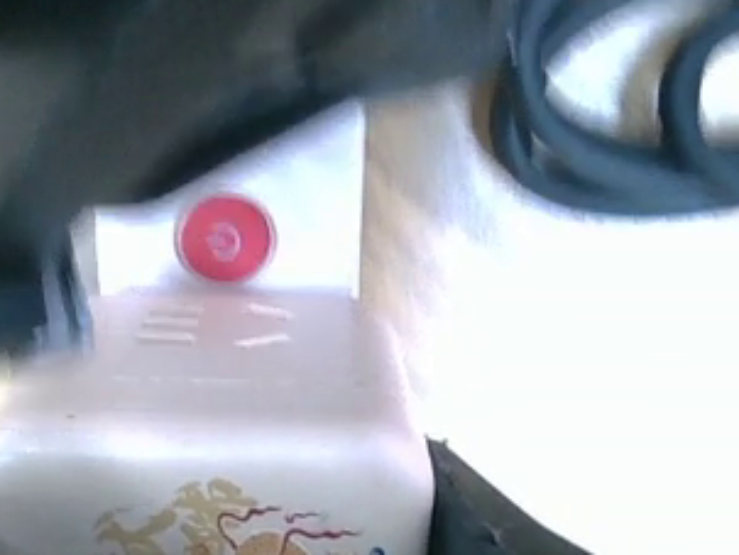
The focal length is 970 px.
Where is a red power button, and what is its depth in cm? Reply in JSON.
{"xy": [226, 238], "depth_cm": 16.5}
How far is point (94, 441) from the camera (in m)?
0.113
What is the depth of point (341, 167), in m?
0.160
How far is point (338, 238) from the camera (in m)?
0.164
